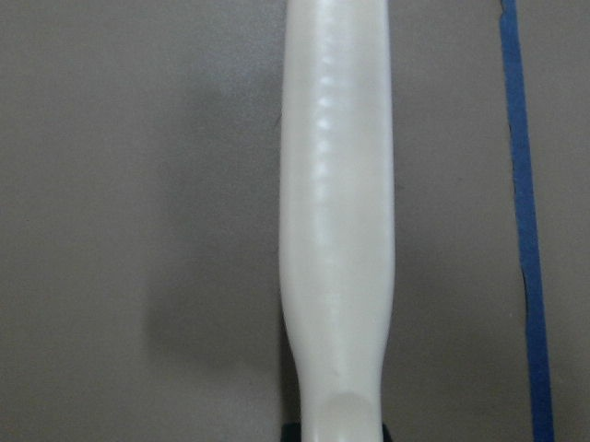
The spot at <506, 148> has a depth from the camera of 21.7 cm.
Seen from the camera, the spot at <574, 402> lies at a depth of 20.2 cm.
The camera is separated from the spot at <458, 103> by 22.0 cm.
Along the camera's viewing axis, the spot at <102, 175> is 21.1 cm out.
